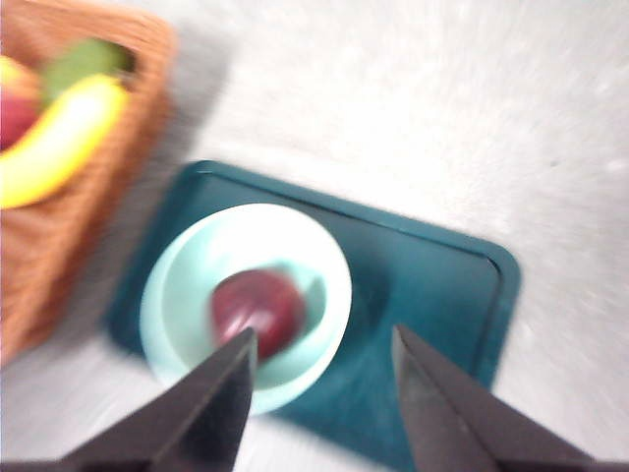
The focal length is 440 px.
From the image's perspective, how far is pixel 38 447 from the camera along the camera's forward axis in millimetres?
311

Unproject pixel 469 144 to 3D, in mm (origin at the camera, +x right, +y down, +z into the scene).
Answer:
(111, -69, 336)

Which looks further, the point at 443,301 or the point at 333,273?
the point at 443,301

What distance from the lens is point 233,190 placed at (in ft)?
1.152

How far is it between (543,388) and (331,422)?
0.132m

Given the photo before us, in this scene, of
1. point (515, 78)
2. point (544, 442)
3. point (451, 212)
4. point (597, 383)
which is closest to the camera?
point (544, 442)

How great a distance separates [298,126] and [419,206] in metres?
0.120

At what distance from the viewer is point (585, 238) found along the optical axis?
299 millimetres

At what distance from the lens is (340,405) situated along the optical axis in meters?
0.286

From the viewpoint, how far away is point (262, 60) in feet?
1.284

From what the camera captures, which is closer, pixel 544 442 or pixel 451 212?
pixel 544 442

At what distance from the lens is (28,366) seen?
33.2cm

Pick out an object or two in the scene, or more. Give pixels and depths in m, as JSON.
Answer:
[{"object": "bowl", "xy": [177, 295], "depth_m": 0.279}, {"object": "plum", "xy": [257, 309], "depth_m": 0.252}]

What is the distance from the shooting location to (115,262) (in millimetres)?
349

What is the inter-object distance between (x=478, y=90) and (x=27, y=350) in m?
0.400

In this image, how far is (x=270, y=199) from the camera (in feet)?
1.129

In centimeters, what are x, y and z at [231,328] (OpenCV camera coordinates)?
(-5.2, 5.4, 25.2)

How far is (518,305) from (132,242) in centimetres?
28.9
